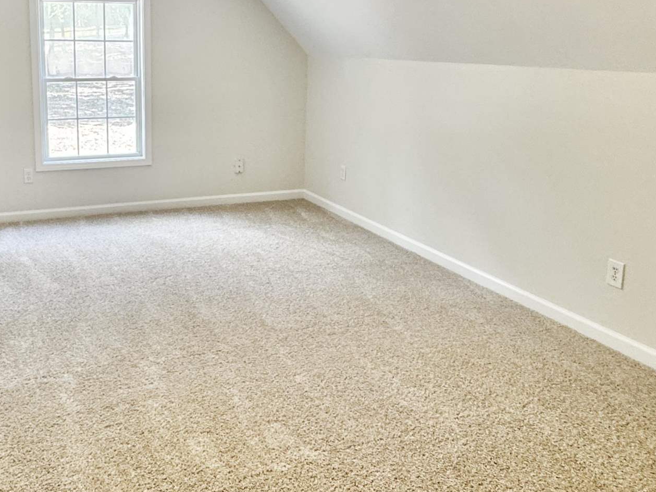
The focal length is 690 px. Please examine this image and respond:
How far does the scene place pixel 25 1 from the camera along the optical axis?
4.38m

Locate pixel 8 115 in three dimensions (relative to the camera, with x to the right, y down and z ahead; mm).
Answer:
(-2296, -926, 4543)

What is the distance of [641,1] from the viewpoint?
266cm

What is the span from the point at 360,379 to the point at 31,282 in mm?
1937

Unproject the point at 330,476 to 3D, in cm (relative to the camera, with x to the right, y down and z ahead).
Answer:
(-2, 71, 234)

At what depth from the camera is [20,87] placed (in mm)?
4528

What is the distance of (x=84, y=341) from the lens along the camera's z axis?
3.09 meters

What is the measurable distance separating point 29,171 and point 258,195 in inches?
73.1

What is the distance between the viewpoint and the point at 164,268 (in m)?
4.05

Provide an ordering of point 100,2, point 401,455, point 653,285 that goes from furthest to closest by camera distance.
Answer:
point 100,2 > point 653,285 > point 401,455

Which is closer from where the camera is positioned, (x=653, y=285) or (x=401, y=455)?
(x=401, y=455)

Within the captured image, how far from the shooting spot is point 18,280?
3.72 metres

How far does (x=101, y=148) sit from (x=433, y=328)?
2.93 meters

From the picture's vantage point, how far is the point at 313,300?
3748 mm

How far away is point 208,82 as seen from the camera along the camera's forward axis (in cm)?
520

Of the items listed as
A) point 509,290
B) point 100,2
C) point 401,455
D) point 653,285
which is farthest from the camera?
point 100,2

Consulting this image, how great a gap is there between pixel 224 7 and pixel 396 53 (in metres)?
1.51

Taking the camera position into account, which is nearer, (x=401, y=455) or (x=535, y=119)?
(x=401, y=455)

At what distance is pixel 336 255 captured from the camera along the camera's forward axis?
449 cm

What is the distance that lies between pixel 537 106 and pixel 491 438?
5.52 ft

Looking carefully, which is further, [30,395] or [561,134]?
[561,134]

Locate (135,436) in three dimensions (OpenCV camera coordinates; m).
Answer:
(-0.69, 0.65, 2.43)

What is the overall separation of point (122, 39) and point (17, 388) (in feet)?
10.1
